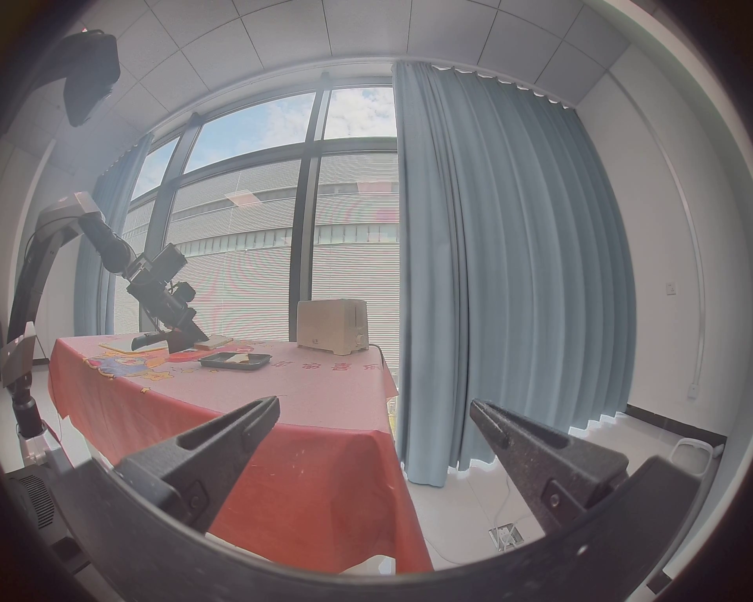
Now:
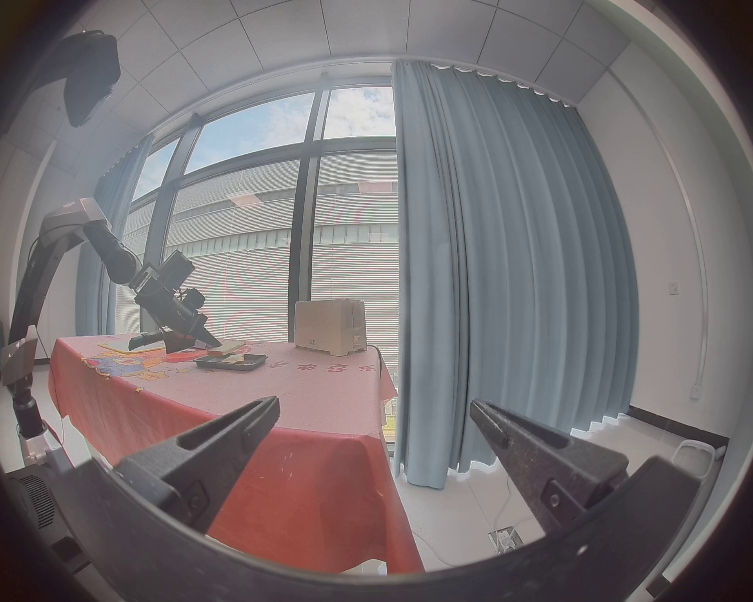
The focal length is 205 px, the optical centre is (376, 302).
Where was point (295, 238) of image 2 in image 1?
[296, 238]
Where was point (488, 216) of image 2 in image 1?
[487, 217]
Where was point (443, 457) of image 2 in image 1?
[444, 455]
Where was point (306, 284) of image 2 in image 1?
[307, 284]
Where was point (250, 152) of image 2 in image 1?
[249, 151]
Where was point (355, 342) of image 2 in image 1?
[358, 341]
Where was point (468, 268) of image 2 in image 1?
[467, 268]
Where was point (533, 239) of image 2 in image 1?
[531, 240]
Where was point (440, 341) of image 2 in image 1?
[440, 340]
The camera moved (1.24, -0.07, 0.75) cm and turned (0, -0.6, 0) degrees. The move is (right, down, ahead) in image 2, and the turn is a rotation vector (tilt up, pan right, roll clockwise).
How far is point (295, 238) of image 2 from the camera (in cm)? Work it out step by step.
Same point in image 1: (296, 238)
Lens distortion: small
Without the rotation = (296, 238) rotated by (0, 0.6, 0) degrees = (298, 238)
Disparity in x = 298 - 295 = 3 px, too small to triangulate
Depth by eye ≈ 106.6 cm
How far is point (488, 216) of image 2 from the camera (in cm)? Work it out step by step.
Same point in image 1: (487, 217)
Lens distortion: too large to triangulate
Depth by eye ≈ 92.6 cm
